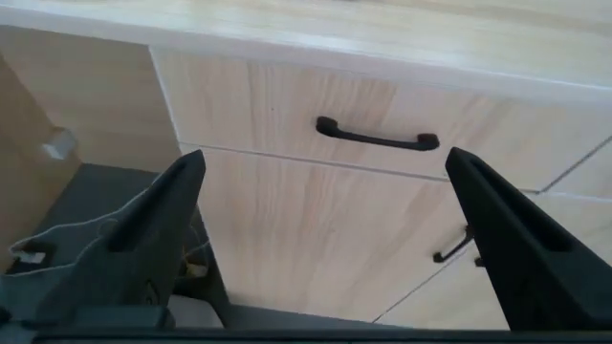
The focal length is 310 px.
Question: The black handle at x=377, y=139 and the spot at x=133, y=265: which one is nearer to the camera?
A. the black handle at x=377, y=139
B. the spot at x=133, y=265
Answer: B

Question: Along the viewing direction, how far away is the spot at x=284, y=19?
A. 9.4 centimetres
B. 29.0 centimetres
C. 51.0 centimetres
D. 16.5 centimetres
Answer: B

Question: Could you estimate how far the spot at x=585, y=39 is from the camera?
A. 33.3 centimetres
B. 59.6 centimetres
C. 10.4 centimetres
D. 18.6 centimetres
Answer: A

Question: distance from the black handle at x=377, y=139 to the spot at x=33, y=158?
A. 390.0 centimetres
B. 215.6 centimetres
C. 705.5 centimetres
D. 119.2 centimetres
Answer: D

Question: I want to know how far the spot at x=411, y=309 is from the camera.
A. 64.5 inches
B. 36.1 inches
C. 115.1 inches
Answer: B

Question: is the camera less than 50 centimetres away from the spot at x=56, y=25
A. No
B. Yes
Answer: B

